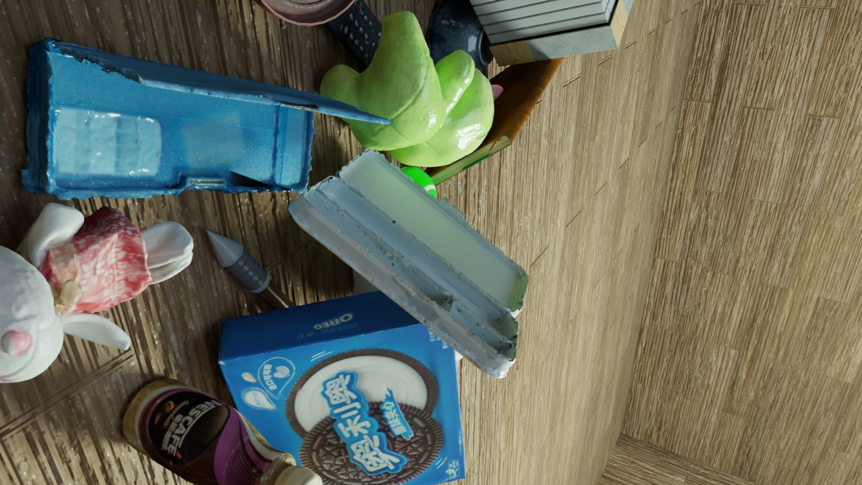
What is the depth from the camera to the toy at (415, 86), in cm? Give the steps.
Edges: (382, 21), (487, 132)
True span parallel to the image plane ≈ 15.0 cm
Span in the image = √((487 − 382)² + (132 − 21)²) = 153 px
Focal length ≈ 620 px
Depth = focal length × true span ÷ span in the image = 620 × 15.0 ÷ 153 = 60.8 cm
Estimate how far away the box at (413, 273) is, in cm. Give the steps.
Edges: (301, 194), (514, 361)
True span parallel to the image plane ≈ 23.0 cm
Span in the image = √((514 − 301)² + (361 − 194)²) = 271 px
Depth = focal length × true span ÷ span in the image = 620 × 23.0 ÷ 271 = 52.6 cm
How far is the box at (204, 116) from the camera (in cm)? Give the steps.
Edges: (30, 49), (387, 123)
True span parallel to the image plane ≈ 25.5 cm
Span in the image = √((387 − 30)² + (123 − 49)²) = 365 px
Depth = focal length × true span ÷ span in the image = 620 × 25.5 ÷ 365 = 43.3 cm
